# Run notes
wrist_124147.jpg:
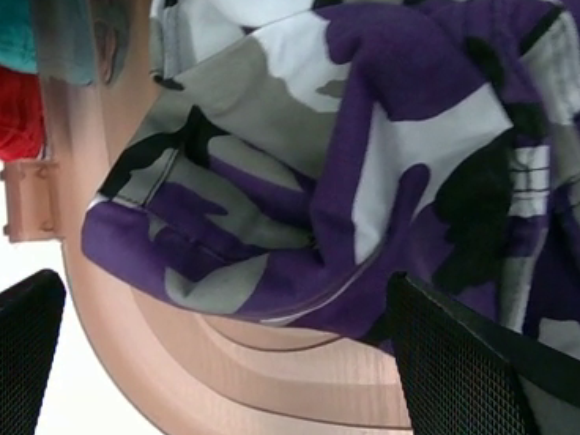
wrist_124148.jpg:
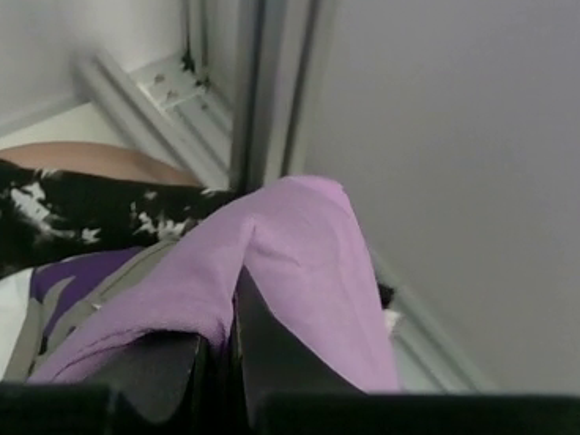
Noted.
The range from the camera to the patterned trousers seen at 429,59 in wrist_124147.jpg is 18.7 centimetres.
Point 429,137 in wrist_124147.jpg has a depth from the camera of 21.2 centimetres.
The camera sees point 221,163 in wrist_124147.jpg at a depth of 27.7 centimetres.
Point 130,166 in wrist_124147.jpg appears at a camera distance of 26.0 centimetres.
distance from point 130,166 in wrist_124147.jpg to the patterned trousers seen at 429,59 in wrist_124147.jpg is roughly 13.5 centimetres
